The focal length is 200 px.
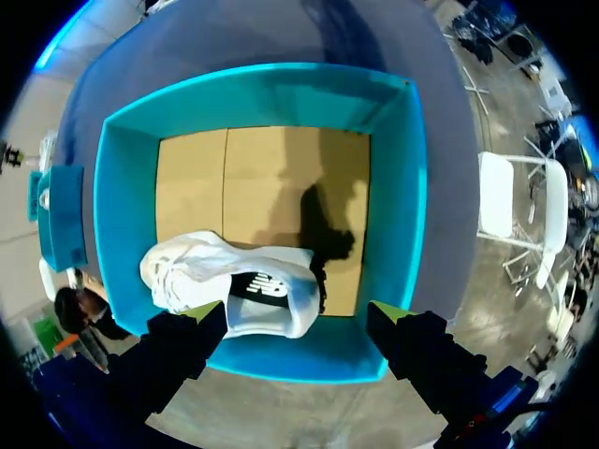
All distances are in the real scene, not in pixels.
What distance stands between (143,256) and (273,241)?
0.763ft

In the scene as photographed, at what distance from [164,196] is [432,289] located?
50.2 centimetres

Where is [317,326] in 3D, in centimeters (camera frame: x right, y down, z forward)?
(2.9, 14.2, 26.2)

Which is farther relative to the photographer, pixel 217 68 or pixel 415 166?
pixel 217 68

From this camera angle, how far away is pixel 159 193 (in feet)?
0.94

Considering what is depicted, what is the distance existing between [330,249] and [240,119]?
22.3 cm

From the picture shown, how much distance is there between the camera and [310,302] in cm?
18.6

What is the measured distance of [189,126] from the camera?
0.778ft

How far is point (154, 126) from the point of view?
21.0cm

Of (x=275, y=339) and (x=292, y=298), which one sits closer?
(x=292, y=298)

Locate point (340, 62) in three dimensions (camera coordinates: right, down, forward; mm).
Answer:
(71, -280, 237)

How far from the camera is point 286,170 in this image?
26.7 cm

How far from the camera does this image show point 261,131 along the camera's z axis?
26.2 cm

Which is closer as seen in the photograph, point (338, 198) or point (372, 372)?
point (372, 372)

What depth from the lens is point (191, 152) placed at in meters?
0.27

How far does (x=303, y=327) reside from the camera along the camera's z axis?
168mm

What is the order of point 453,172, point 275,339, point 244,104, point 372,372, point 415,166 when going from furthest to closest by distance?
point 453,172
point 275,339
point 244,104
point 372,372
point 415,166

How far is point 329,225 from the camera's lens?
273 millimetres

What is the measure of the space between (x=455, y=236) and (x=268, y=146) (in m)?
0.34

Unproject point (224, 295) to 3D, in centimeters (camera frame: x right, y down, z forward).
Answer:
(-7.2, 6.4, 17.6)

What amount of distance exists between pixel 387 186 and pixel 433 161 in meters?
0.15

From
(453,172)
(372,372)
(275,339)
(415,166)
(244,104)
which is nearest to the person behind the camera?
(415,166)

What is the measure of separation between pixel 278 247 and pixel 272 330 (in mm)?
116
